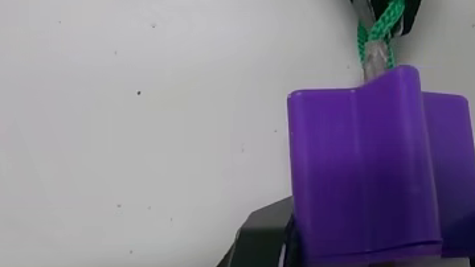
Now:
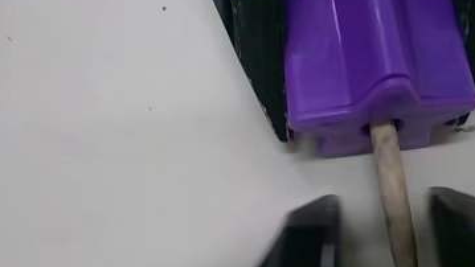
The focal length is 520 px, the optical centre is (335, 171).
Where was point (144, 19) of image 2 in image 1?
[117, 106]
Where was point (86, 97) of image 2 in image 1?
[51, 191]
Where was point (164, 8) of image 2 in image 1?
[138, 95]
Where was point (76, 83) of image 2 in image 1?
[41, 176]
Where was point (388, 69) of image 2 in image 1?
moved
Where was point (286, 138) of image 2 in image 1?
moved
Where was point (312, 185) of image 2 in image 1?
out of view
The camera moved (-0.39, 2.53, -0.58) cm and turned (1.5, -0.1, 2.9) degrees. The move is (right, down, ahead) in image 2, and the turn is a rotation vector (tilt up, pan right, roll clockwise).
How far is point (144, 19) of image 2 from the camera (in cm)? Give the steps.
In image 1: (117, 106)
Lens distortion: small
With the camera's turn undone = (117, 106) rotated by (-1.5, 0.1, -2.9) degrees = (116, 131)
Shift in y = 131 - 19 = 112 px
Pixels from centre = 131 - 171 = -40 px
Depth = (focal length × move down - pixels from centre × move ahead) / shift = (520 × 2.53 - (-40) × (-0.58)) / 112 = (1315.6 - 23.2) / 112 = 1292.4 / 112 = 11.5 cm
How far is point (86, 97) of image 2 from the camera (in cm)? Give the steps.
In image 1: (51, 191)
Lens distortion: small
With the camera's turn undone = (51, 191) rotated by (-1.5, 0.1, -2.9) degrees = (53, 219)
Shift in y = 219 - 97 = 122 px
Pixels from centre = 219 - 171 = 48 px
Depth = (focal length × move down - pixels from centre × move ahead) / shift = (520 × 2.53 - 48 × (-0.58)) / 122 = (1315.6 - (-27.84)) / 122 = 1343.44 / 122 = 11.0 cm
